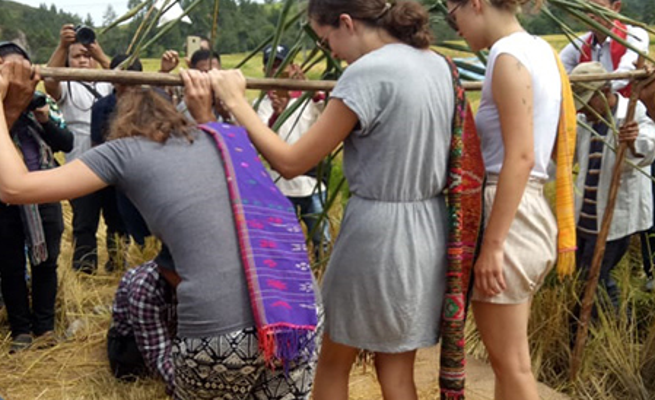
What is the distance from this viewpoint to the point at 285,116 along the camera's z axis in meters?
2.79

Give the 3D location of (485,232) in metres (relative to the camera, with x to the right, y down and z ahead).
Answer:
(0.47, 0.10, 2.40)

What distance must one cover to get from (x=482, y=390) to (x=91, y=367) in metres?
1.79

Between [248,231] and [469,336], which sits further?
[469,336]

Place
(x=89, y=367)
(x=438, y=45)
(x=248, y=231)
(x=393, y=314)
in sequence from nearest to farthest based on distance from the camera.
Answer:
(x=248, y=231) < (x=393, y=314) < (x=438, y=45) < (x=89, y=367)

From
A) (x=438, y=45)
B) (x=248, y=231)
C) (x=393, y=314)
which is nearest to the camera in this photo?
(x=248, y=231)

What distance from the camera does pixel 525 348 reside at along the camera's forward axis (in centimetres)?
256

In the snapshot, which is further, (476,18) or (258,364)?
(476,18)

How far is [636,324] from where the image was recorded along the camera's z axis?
4.12 metres

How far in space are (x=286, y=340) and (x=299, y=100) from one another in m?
1.10

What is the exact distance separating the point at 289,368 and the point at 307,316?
5.8 inches

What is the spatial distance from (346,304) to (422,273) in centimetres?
23

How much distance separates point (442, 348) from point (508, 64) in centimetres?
85

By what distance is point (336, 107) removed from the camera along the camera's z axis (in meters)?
2.16

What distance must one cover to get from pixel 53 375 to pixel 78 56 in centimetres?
176

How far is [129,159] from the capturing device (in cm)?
192

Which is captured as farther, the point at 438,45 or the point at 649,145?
the point at 649,145

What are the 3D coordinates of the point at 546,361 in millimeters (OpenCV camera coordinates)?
(1081, 795, 3931)

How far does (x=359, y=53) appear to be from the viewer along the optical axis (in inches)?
89.0

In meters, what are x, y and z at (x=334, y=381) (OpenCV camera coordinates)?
(0.02, 0.56, 2.46)

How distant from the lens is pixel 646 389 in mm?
3792

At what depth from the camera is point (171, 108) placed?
6.49ft

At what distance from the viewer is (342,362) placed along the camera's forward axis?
243 centimetres
